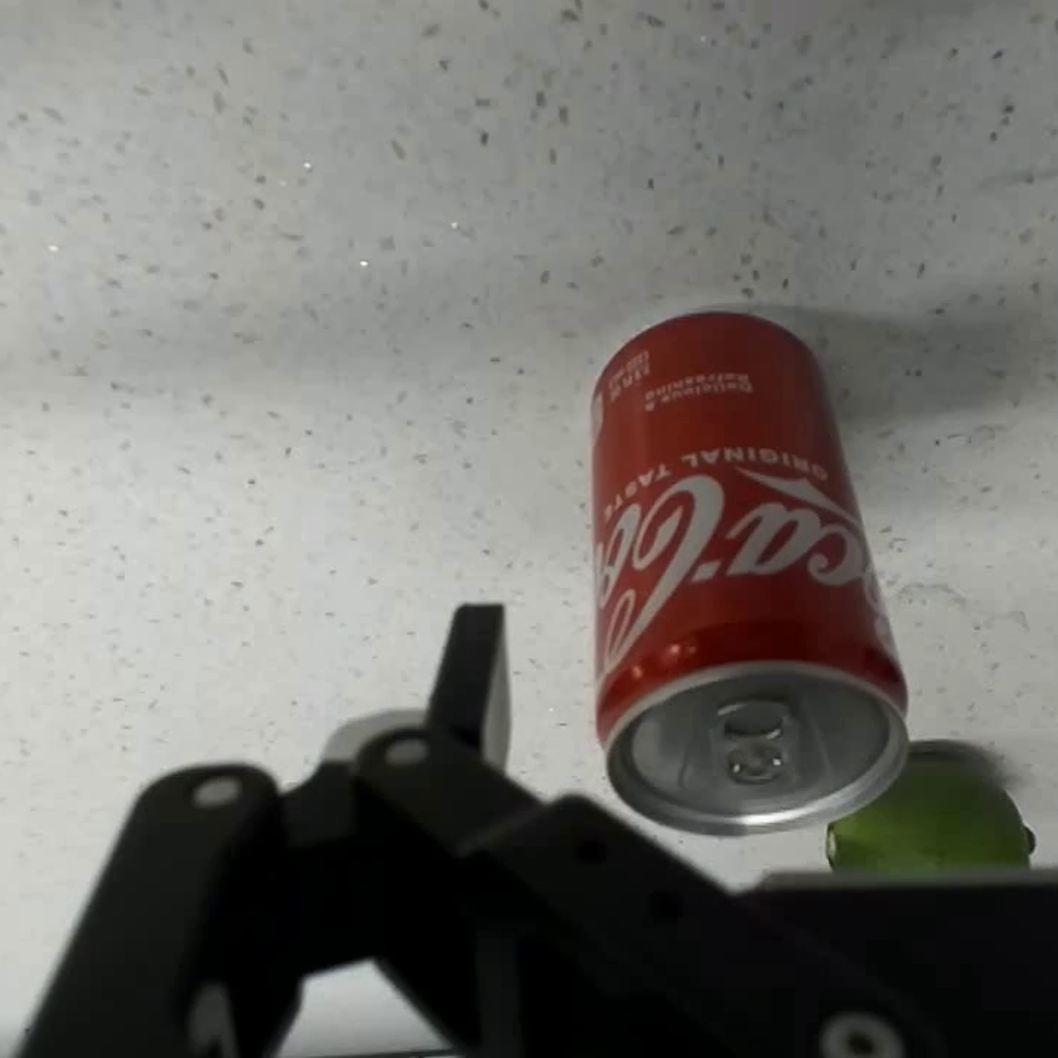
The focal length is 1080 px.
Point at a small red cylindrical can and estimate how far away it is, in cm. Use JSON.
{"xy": [750, 678], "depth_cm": 18.4}
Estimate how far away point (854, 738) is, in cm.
19.8
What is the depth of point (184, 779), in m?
0.109
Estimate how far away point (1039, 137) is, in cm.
21.4
